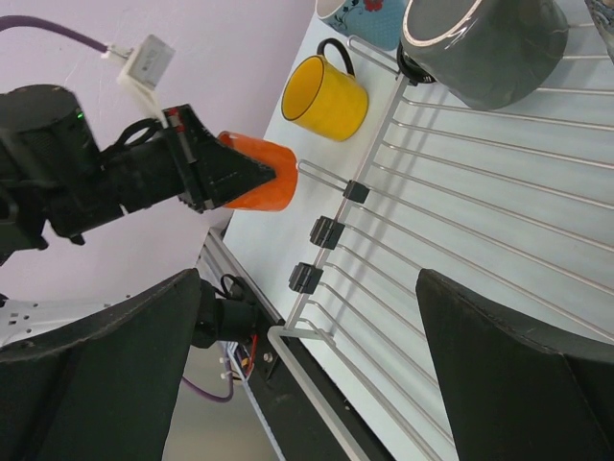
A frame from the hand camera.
### In relation to the orange cup, is the rack at [495, 201] right or left in the image?
right

### The dark grey mug at [491, 50] remains still. In the picture, must the orange cup travel down or up to get to it?
up

### With respect to the image's vertical axis, is the rack at [495, 201] displaced down or up from the dark grey mug at [491, 50]?
down

### The yellow mug at [324, 100] is fixed in place. Closer to the camera or farther from it: which way does the dark grey mug at [491, 50] have to go to reach it?
farther

### In the picture, would the rack at [495, 201] be moved right or left to get to the yellow mug at [324, 100]?
left

